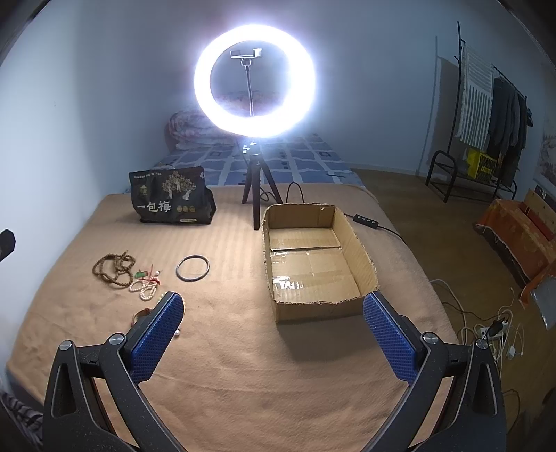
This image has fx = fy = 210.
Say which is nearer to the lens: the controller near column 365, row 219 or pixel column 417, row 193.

the controller near column 365, row 219

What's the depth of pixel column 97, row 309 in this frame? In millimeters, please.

301 mm

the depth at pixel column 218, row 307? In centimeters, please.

34.0 cm

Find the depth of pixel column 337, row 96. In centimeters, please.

142.9 cm

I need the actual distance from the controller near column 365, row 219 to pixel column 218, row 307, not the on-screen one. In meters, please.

0.421 m

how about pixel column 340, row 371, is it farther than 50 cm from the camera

no

